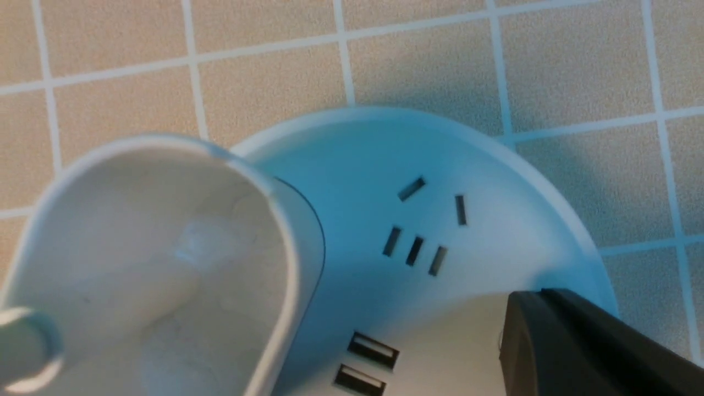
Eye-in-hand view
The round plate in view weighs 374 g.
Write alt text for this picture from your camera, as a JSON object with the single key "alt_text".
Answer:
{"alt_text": "Close view of a round pale plate with small dark pieces on it, next to a whitish cup on a tan tiled surface"}
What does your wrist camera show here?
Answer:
A pale cup-like container sits beside a round, light-coloured plate holding several small dark pieces, on a tan surface with a grid of pale lines, with a dark gripper-like part at the lower right.
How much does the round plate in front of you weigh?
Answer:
The round plate weighs 374 g.
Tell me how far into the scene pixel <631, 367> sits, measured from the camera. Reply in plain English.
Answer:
Looking through the camera, pixel <631, 367> is about 8.8cm away.
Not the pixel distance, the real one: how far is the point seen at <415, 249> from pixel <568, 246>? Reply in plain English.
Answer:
As the crow flies, the point seen at <415, 249> to pixel <568, 246> is 3.9cm.
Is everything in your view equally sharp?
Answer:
No, the pale container at the left is blurry while the small dark pieces look sharper.
